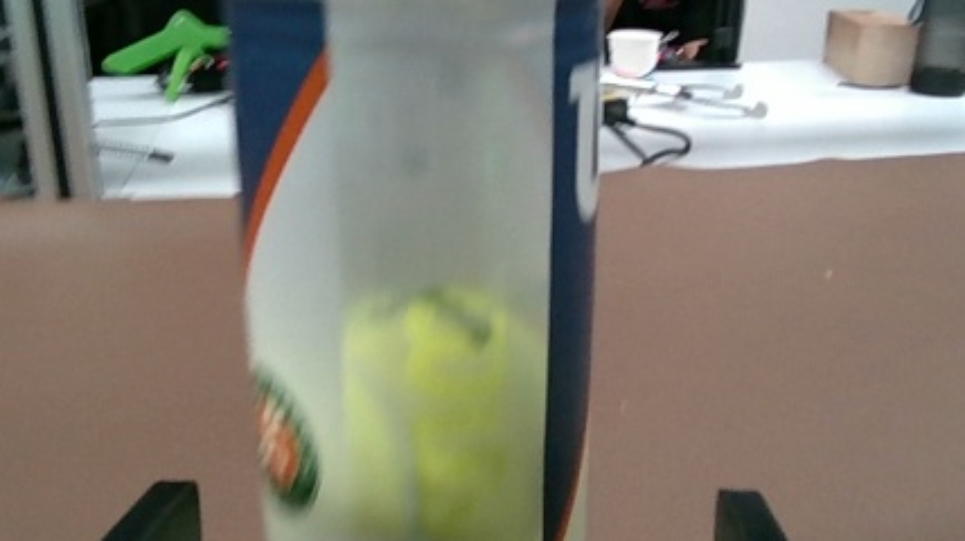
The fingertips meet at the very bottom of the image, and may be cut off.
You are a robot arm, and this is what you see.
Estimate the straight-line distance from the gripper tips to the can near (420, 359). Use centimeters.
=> 3.7
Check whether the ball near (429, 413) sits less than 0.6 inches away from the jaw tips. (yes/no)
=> no
